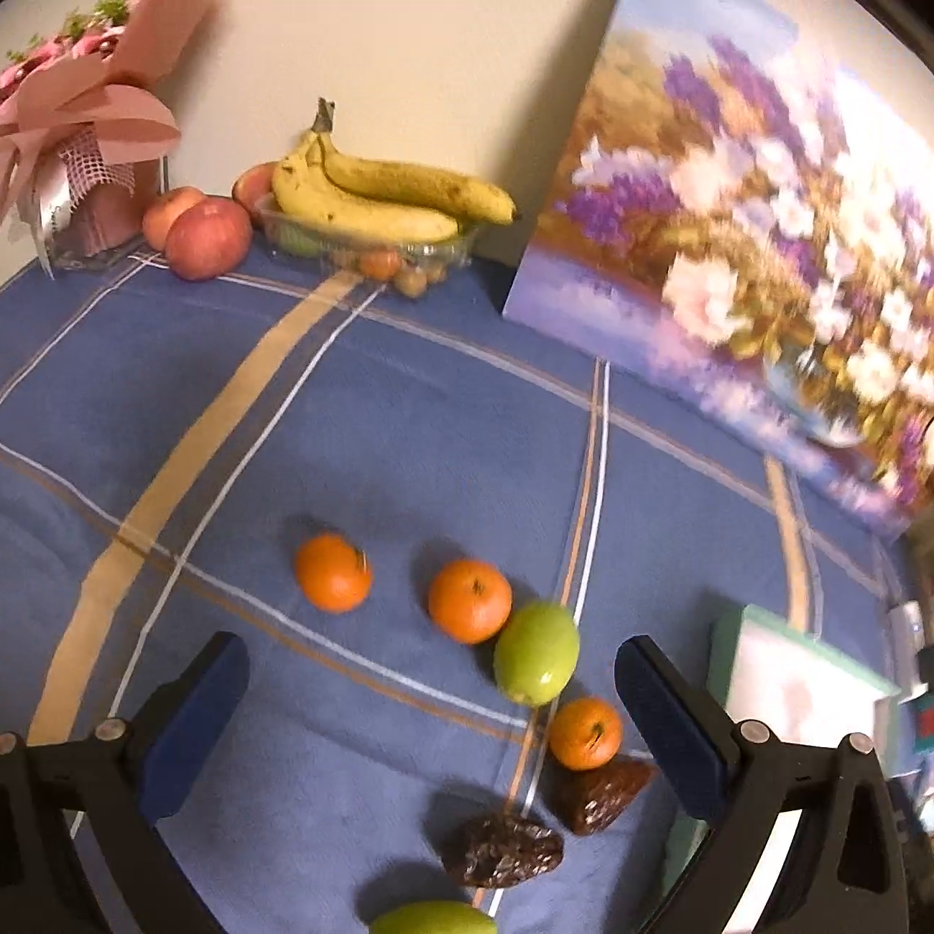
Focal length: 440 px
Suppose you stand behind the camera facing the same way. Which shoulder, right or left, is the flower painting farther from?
left
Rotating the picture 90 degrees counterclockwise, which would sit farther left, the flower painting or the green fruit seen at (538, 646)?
the flower painting
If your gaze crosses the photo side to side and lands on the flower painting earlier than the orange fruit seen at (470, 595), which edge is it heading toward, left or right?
left
